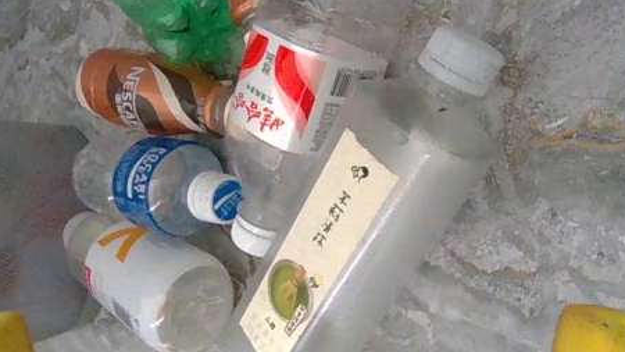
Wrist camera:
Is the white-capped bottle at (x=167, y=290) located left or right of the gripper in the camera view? left
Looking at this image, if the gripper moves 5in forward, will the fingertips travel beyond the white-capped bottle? nope
